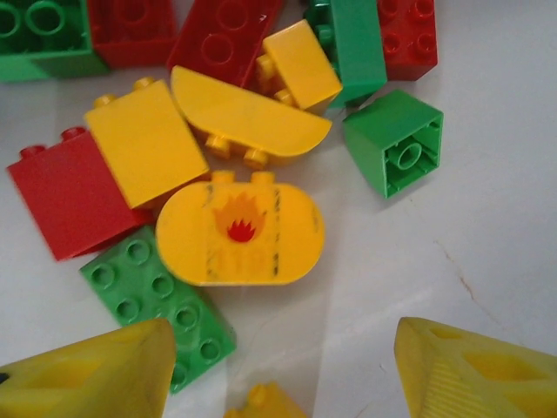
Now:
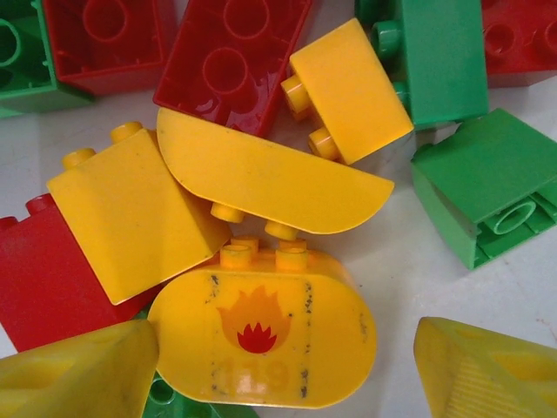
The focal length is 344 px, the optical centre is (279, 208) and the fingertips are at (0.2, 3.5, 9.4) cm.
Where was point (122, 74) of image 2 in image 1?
[141, 47]
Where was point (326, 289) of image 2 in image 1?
[289, 193]
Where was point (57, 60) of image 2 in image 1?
[93, 32]
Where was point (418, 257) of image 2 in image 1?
[350, 196]
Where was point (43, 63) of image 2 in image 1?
[81, 34]
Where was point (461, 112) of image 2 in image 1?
[372, 80]
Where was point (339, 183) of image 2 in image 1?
[297, 120]
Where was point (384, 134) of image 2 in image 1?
[325, 90]
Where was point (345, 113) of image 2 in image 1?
[300, 76]
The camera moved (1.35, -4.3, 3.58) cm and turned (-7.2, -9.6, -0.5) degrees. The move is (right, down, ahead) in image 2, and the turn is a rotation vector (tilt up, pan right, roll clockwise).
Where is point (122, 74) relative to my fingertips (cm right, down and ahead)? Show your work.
In image 1: (141, 47)
Lens distortion: small
Without the rotation = (141, 47) rotated by (7.2, 9.6, 0.5) degrees = (199, 0)
Disparity in x = 199 - 122 = 77 px
Pixels from centre = 199 - 279 = -80 px
Depth = (focal length * move right - pixels from centre * move ahead) / disparity = (344 * 1.35 - (-80) * 3.58) / 77 = (464.4 - (-286.4)) / 77 = 750.8 / 77 = 9.8 cm
Right of the camera = (x - centre x) * depth / focal length = (122 - 279) * 9.8 / 344 = -4.5 cm
Down from the camera = (y - centre y) * depth / focal length = (74 - 208) * 9.8 / 344 = -3.8 cm
From the fingertips = (right, down, depth) - fingertips = (-4.5, -3.8, 9.8) - (0.2, 3.5, 9.4) = (-4.7, -7.3, 0.4) cm
Between the fingers? no
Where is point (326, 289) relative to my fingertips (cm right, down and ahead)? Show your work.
In image 1: (289, 193)
Lens distortion: small
Without the rotation = (289, 193) rotated by (7.2, 9.6, 0.5) degrees = (348, 149)
Disparity in y = 149 - 289 = -140 px
Pixels from centre = 149 - 208 = -59 px
Depth = (focal length * move down - pixels from centre * move ahead) / disparity = (344 * (-4.3) - (-59) * 3.58) / (-140) = (-1479.2 - (-211.22)) / (-140) = -1267.98 / (-140) = 9.1 cm
Right of the camera = (x - centre x) * depth / focal length = (326 - 279) * 9.1 / 344 = 1.2 cm
Down from the camera = (y - centre y) * depth / focal length = (289 - 208) * 9.1 / 344 = 2.1 cm
From the fingertips = (right, down, depth) - fingertips = (1.2, 2.1, 9.1) - (0.2, 3.5, 9.4) = (1.0, -1.4, -0.3) cm
Between the fingers? maybe
